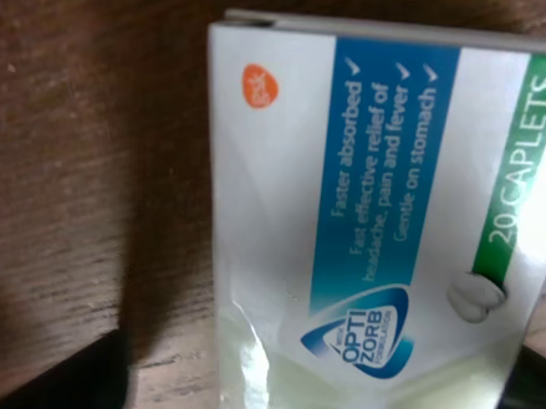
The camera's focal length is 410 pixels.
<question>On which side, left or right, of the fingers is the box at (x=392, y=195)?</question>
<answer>Right, that's it.</answer>
